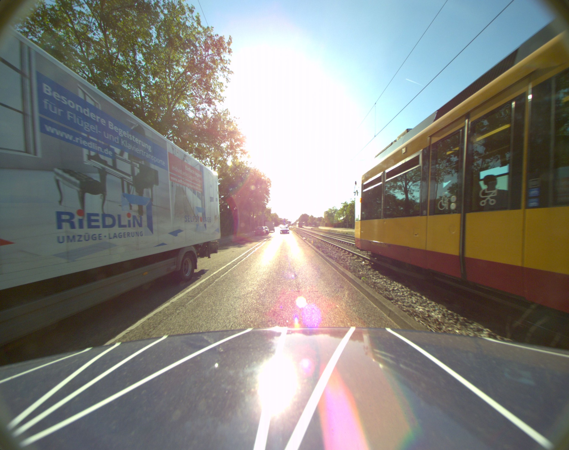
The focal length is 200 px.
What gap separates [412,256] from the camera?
4.14 metres

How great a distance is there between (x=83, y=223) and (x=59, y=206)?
1.13 ft

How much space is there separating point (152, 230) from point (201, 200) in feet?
8.85

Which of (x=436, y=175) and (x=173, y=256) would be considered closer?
(x=436, y=175)

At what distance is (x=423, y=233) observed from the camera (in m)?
3.85

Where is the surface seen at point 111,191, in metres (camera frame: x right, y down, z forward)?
(-2.85, -0.58, 3.27)

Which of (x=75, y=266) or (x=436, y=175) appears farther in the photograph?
(x=436, y=175)

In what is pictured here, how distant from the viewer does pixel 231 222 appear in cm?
3430

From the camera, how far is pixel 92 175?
117 inches

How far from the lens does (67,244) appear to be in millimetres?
2579

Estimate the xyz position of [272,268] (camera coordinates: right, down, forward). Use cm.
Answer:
(-52, 161, 773)

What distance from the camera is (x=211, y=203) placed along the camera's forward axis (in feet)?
25.2

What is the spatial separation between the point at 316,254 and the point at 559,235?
9.03 metres

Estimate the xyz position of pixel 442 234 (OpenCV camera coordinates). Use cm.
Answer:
(266, 13, 339)

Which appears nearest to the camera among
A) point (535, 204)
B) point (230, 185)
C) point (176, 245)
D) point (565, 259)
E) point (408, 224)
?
point (565, 259)

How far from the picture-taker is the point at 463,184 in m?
2.98

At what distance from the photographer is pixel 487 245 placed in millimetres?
2613

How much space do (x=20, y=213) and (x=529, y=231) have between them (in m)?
5.49

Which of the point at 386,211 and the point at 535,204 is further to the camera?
the point at 386,211

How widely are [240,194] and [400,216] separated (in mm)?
37705

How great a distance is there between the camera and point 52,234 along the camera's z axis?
2426 mm

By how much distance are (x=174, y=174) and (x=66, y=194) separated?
2.77 meters

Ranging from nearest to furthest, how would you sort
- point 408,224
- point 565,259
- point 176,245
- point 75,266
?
point 565,259 < point 75,266 < point 408,224 < point 176,245
